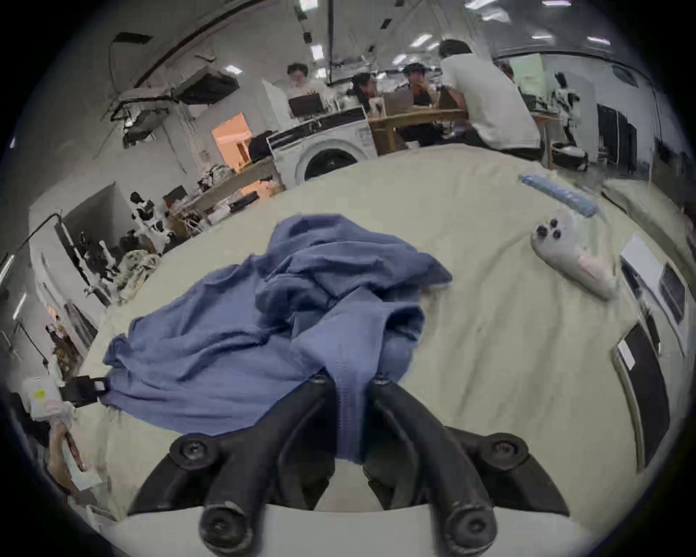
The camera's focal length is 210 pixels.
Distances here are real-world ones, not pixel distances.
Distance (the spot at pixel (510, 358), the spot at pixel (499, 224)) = 0.200 m
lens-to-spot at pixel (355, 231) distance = 0.232 m
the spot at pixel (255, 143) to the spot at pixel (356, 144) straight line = 0.751 m
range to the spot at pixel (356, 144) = 1.035 m
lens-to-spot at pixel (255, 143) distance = 1.172 m
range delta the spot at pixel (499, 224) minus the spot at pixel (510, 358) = 0.115 m
